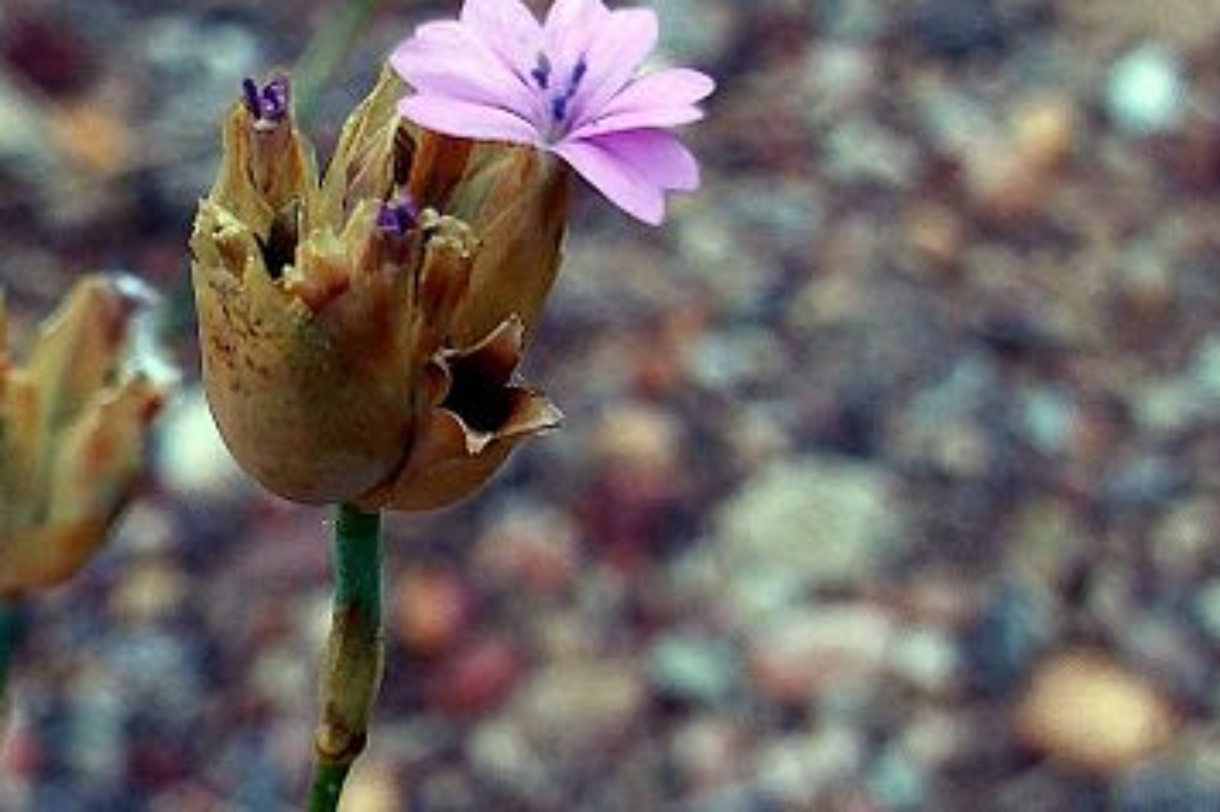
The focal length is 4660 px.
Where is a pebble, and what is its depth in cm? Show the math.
Pixel: (800, 536)
Edge pixels: (704, 580), (899, 491)
Span in pixels = √((899 - 704)² + (580 - 491)²) = 214 px
Physical span ≈ 1.2 cm
Depth = focal length · physical span / span in pixels = 4660 · 1.2 / 214 = 26.1 cm
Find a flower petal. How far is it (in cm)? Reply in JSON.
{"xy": [460, 70], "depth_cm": 14.2}
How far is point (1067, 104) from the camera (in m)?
0.289
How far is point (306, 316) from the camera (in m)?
0.140
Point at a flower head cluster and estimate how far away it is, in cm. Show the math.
Pixel: (371, 303)
Edge pixels: (385, 73), (395, 508)
Span in pixels = √((395 - 385)² + (508 - 73)²) = 435 px
Physical span ≈ 1.3 cm
Depth = focal length · physical span / span in pixels = 4660 · 1.3 / 435 = 13.9 cm
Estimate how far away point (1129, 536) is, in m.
0.263
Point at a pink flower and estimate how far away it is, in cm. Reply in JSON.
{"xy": [560, 90], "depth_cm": 14.5}
